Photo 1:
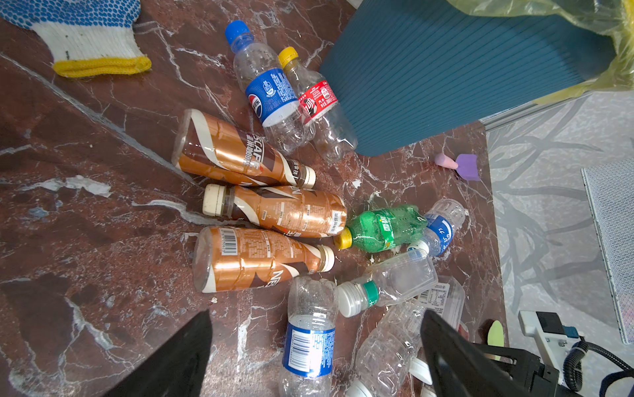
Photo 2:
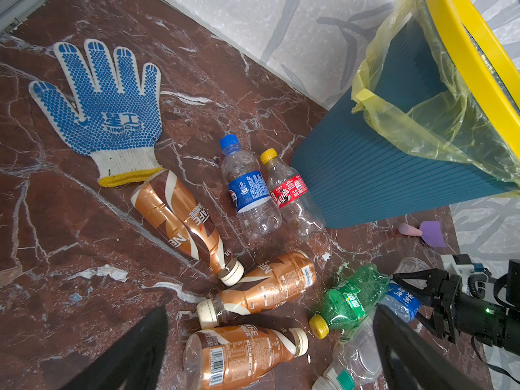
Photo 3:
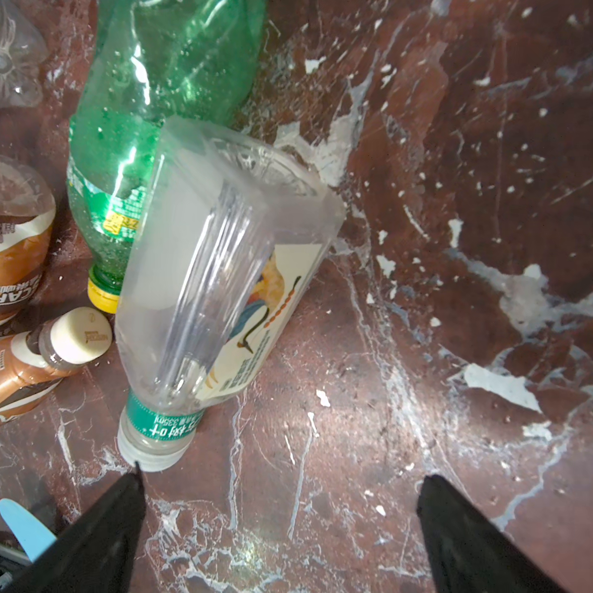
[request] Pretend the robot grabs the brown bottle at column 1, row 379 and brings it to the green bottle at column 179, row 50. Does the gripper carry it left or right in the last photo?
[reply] right
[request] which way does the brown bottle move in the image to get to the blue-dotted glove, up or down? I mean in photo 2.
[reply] up
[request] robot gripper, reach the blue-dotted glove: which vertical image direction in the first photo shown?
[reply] up
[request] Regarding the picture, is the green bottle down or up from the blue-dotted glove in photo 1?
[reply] down
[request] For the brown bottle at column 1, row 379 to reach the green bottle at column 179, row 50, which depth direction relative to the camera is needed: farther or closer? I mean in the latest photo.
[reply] closer
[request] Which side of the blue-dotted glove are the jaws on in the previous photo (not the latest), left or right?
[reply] right
